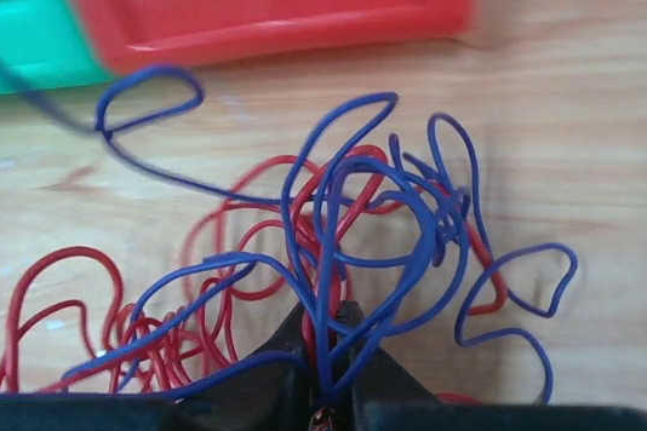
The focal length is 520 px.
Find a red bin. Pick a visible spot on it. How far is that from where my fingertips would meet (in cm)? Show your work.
Where the fingertips would meet: at (330, 317), depth ≈ 14.9 cm
Red bin: at (187, 12), depth ≈ 15.7 cm
Forward = object depth − fingertip depth = 15.7 − 14.9 = 0.8 cm
Right of the fingertips ≈ -4.4 cm
Down from the fingertips ≈ -9.1 cm
Total distance = √(forward² + right² + down²) = √(0.8² + (-4.4)² + (-9.1)²) = 10.1 cm
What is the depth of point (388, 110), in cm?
17.3
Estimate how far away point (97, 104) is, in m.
0.21
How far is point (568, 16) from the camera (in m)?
0.17
